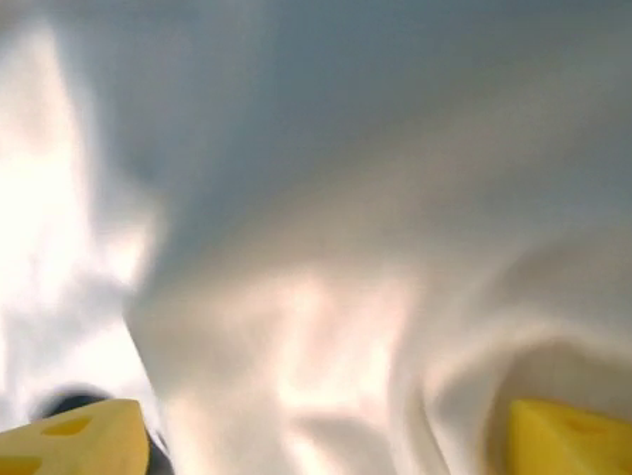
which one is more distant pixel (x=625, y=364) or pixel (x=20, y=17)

pixel (x=20, y=17)

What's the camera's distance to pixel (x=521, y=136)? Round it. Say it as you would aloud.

eight centimetres

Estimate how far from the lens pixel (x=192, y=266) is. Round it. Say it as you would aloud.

eleven centimetres

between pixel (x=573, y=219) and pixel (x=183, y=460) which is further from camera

pixel (x=183, y=460)

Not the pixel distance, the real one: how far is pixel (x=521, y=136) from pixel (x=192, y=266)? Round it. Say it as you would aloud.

seven centimetres

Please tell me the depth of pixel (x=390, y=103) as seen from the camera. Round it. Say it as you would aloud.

eight centimetres

